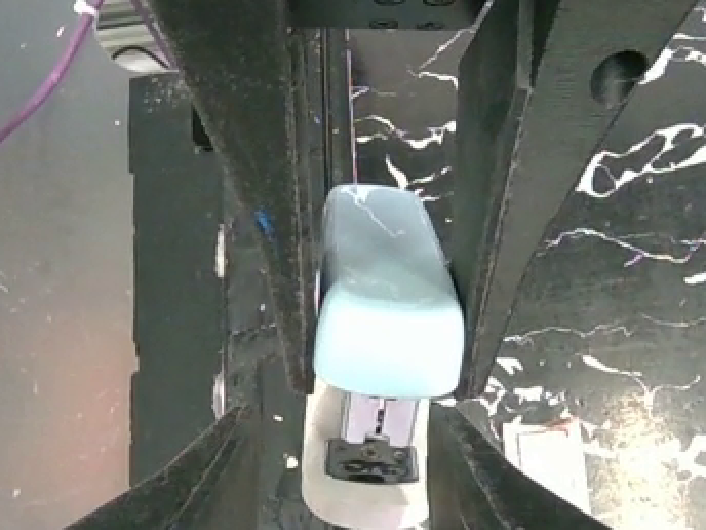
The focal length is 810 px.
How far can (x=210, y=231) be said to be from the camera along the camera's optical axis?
18.98 inches

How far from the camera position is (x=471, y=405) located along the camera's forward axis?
43.0cm

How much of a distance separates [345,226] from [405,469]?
0.188ft

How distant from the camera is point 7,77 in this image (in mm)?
536

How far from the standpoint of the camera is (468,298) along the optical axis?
0.152 meters

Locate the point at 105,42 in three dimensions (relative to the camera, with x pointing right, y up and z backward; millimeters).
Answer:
(-159, 142, -525)

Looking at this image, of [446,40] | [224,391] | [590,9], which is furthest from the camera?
[446,40]

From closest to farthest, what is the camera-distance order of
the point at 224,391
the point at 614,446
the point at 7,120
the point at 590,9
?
the point at 590,9 < the point at 614,446 < the point at 224,391 < the point at 7,120

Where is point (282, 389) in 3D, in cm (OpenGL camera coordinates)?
(-4.0, -7.0, -45.2)

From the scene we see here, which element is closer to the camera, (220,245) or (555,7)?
(555,7)

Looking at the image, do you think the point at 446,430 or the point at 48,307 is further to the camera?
the point at 48,307

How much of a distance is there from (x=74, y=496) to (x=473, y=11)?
0.392 m

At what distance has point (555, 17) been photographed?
110 mm

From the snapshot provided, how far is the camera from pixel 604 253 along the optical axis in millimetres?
438

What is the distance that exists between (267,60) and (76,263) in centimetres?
40.9

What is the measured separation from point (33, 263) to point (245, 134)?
41.4 centimetres

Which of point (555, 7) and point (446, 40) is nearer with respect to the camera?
point (555, 7)

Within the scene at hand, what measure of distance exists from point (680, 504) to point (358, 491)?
0.294 meters

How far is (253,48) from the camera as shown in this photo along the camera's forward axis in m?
0.114

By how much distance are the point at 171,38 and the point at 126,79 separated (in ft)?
1.419

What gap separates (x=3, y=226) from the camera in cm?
50.8

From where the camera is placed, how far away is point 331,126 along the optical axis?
19.06 inches

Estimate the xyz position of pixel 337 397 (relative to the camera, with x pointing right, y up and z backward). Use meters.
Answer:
(-0.003, -0.029, -0.172)
